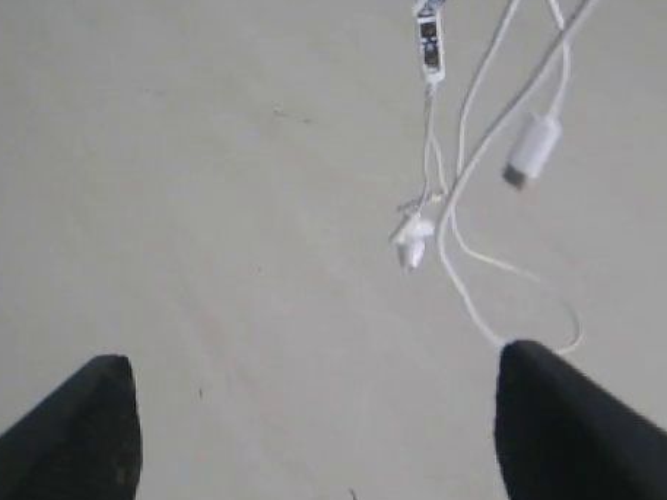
Operator: What's the distance from my viewpoint to the plug at pixel [531, 150]?
Robot: 54.9 cm.
Operator: Looking at this photo, what's the depth of pixel [75, 458]?
Robot: 9.0 cm.
Operator: Tell me the distance from the viewpoint to pixel [549, 384].
Robot: 10.2 cm.
Operator: What distance separates pixel [635, 248] from the camera?
Robot: 49.6 cm.
